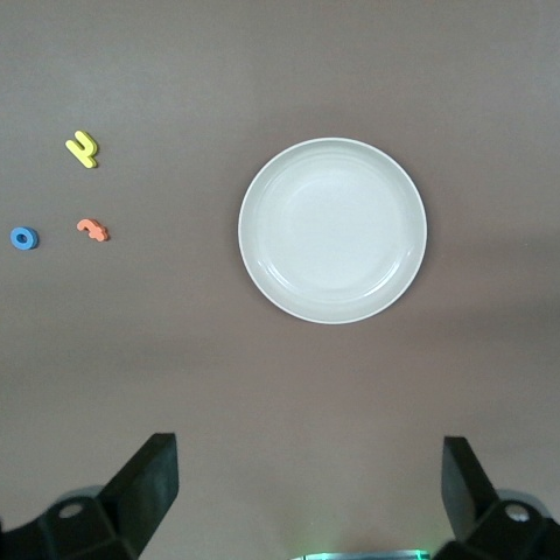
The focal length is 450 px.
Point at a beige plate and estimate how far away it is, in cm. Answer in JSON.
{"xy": [333, 231], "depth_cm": 49.5}
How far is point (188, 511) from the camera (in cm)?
60.7
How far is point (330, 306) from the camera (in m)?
0.511
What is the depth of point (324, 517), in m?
0.606
